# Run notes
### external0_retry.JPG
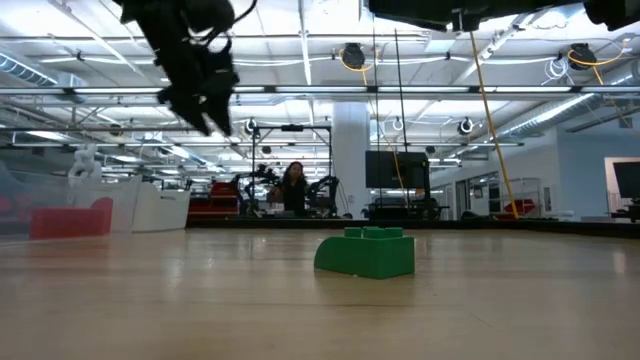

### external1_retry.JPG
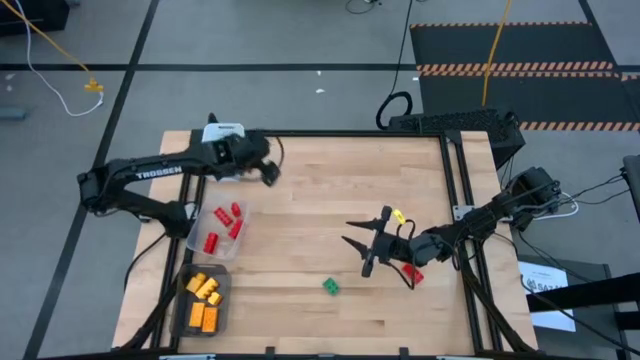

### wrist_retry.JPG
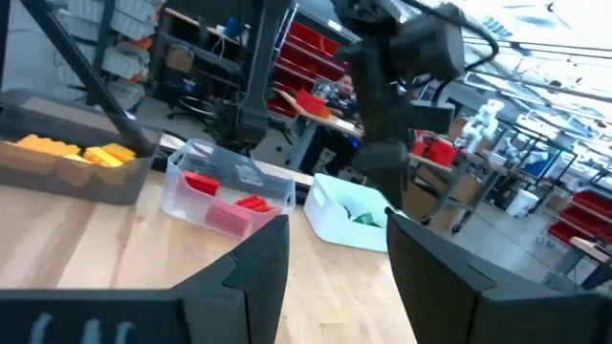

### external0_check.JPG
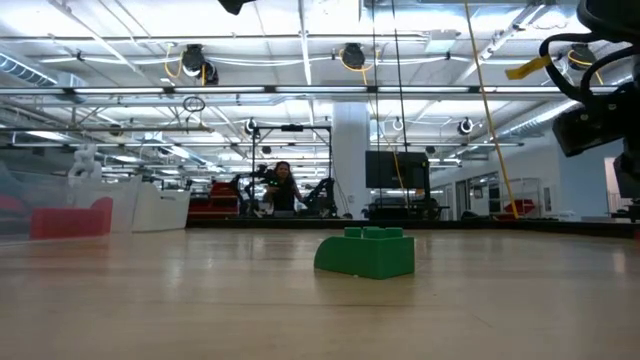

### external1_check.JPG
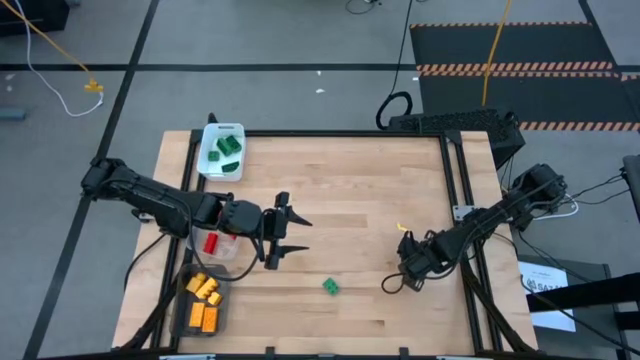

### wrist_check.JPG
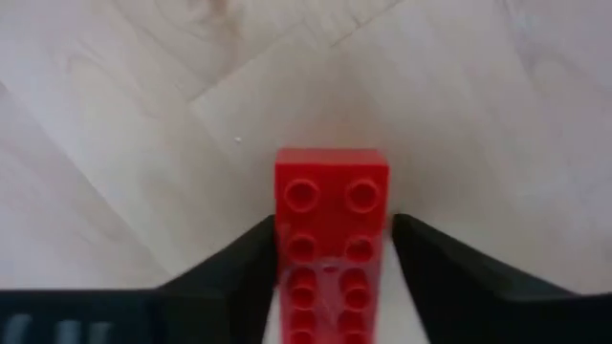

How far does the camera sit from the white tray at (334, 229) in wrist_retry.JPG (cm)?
54.9 centimetres.
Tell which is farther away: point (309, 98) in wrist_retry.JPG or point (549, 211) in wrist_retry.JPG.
Point (549, 211) in wrist_retry.JPG.
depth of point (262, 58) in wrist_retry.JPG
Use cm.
53.3 centimetres.
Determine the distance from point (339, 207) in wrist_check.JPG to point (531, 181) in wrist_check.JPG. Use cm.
6.3 centimetres.
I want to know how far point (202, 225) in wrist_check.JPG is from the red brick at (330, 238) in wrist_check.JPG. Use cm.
4.7 centimetres.
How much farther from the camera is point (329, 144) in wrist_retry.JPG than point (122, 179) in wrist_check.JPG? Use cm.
281.4 centimetres.
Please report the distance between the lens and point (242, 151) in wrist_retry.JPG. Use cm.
58.7 centimetres.
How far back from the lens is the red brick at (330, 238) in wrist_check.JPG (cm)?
8.5 centimetres.
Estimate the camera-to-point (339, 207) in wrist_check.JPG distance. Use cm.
8.3 centimetres.
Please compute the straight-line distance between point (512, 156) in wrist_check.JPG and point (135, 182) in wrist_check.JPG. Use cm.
12.0 centimetres.
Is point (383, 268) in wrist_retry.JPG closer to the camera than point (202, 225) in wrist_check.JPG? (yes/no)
No.
